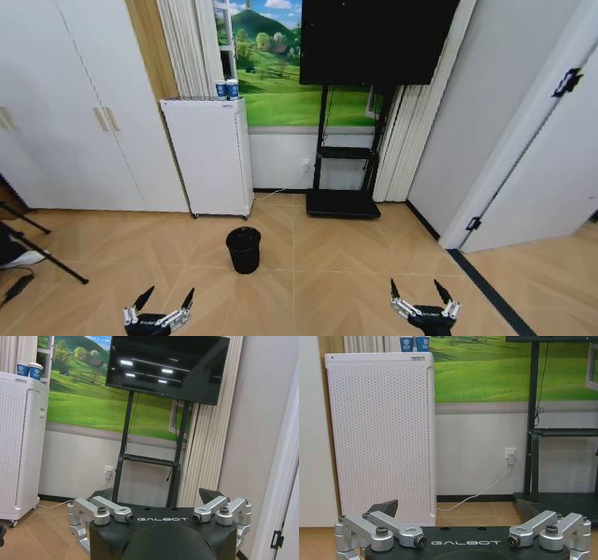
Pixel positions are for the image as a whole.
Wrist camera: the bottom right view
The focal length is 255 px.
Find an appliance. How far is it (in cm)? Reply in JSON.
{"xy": [380, 436], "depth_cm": 140.1}
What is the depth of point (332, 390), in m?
1.347
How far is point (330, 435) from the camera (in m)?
1.409
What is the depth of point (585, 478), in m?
1.963
